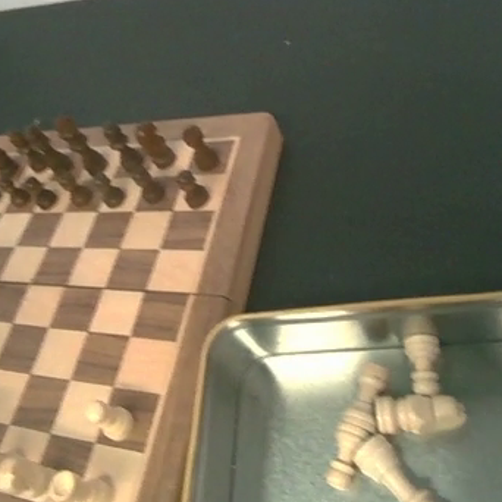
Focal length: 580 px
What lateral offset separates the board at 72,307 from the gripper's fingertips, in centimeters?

The lateral move that lines the hand up with the board at 72,307 is 10.0 centimeters to the left.

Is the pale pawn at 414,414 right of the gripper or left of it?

Aligning the TCP with the pale pawn at 414,414 requires a shift to the right.

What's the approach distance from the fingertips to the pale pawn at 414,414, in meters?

The pale pawn at 414,414 lies ahead of the gripper tips, along the gripper axis, by 0.115 meters.

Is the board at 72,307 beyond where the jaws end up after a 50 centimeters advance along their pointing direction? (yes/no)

No

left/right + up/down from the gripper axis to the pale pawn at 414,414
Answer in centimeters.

In the gripper frame, pointing the fingers straight at the pale pawn at 414,414 calls for a shift of 8.2 centimeters to the right and 13.2 centimeters down.

